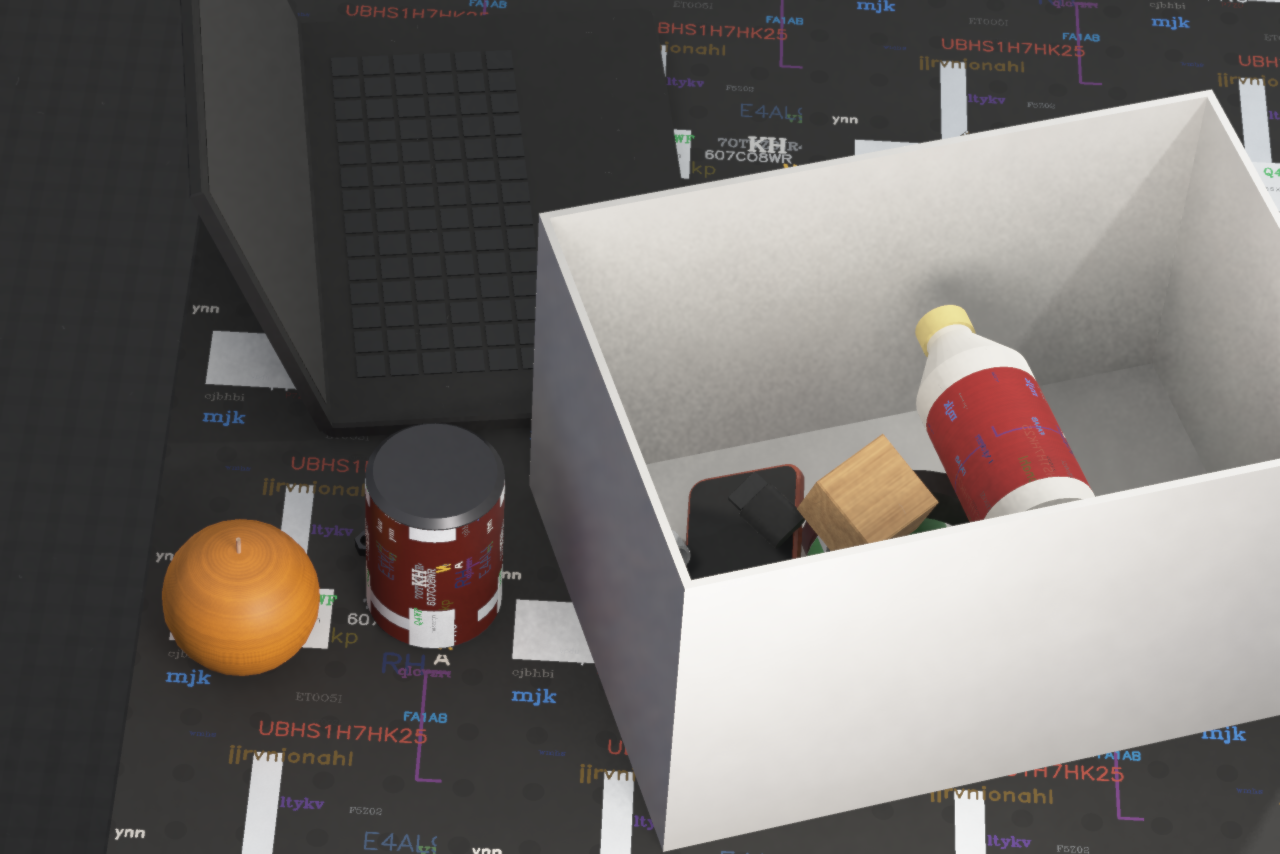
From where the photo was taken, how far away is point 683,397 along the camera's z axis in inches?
88.81

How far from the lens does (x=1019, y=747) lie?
7.038 ft

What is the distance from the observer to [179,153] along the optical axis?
3.73m

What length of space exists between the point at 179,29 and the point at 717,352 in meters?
1.70

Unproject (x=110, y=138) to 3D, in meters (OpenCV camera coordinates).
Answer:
(-0.489, -0.266, 3.734)

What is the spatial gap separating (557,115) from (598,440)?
428 millimetres

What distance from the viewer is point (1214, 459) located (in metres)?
2.29

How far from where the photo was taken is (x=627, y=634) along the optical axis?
210.2cm

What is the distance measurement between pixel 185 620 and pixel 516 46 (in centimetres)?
51.9

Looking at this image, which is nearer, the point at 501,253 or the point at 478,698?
the point at 478,698

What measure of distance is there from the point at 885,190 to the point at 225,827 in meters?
0.49

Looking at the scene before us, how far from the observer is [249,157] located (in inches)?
89.05

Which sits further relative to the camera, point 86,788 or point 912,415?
point 86,788

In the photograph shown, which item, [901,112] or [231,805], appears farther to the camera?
[901,112]

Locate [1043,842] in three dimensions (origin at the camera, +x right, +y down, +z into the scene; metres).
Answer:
(0.213, 0.219, 2.134)

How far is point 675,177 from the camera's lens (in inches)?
95.62

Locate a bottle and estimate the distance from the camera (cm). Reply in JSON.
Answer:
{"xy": [991, 422], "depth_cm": 210.4}

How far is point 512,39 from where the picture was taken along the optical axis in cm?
250.1
